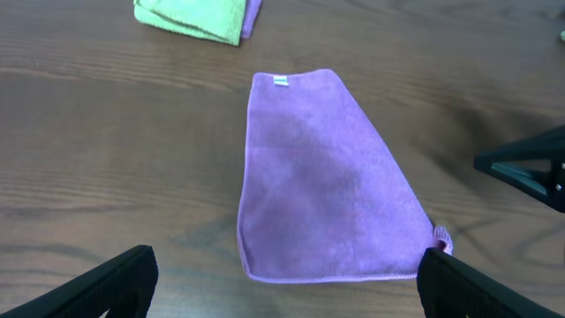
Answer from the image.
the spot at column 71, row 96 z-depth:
39.5 cm.
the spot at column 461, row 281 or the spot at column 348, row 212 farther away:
The spot at column 348, row 212.
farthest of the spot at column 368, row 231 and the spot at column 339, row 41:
The spot at column 339, row 41.
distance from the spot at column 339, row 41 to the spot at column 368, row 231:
32.8 cm.
